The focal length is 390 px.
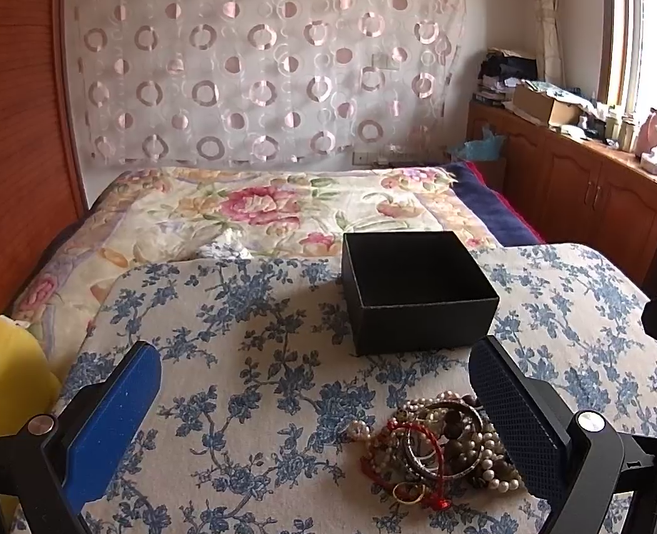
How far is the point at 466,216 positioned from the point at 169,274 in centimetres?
106.4

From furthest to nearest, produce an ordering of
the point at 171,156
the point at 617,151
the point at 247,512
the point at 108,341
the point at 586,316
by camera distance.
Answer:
the point at 171,156 > the point at 617,151 > the point at 586,316 > the point at 108,341 > the point at 247,512

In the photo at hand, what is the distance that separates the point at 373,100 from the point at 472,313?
201.1cm

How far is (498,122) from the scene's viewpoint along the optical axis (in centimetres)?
191.1

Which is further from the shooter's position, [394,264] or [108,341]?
[394,264]

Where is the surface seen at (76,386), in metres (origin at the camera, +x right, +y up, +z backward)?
(-0.221, -0.112, -0.277)

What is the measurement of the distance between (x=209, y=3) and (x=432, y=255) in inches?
76.98

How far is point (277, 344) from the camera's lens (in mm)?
348

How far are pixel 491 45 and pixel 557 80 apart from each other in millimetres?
491

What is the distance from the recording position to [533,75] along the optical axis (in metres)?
1.838

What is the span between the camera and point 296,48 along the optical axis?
1838 mm

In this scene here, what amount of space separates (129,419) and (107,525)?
19.0cm

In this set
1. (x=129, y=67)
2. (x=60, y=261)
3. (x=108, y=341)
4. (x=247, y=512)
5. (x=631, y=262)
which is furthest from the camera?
(x=129, y=67)

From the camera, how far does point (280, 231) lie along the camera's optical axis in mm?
1107

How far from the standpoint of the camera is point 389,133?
85.49 inches

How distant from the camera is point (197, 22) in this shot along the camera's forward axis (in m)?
1.654

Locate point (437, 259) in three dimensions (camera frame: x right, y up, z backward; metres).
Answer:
(0.125, 0.007, -0.430)

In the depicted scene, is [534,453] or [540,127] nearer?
[534,453]

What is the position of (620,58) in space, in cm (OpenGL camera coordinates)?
(157.4, 105.1, -136.9)

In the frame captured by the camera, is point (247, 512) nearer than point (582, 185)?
Yes

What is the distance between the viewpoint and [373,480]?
9.32 inches

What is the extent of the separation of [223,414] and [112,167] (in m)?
2.194

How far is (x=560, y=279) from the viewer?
438 mm
